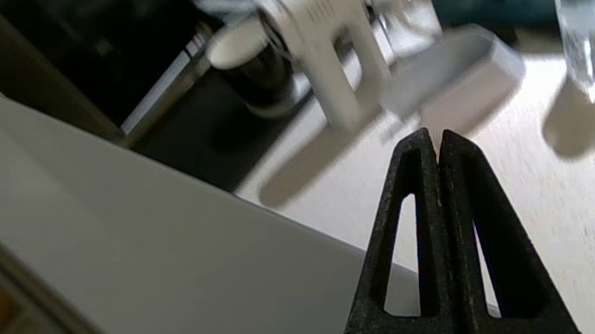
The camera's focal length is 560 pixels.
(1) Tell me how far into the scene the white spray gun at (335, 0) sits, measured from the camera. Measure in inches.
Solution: 23 in
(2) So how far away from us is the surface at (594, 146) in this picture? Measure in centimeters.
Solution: 49 cm
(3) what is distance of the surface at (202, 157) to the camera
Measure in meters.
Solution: 0.78 m
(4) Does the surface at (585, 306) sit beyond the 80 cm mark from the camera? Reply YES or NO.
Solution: NO
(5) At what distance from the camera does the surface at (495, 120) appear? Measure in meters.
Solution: 0.58 m
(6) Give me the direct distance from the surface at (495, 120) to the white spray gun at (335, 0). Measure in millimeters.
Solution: 213 mm
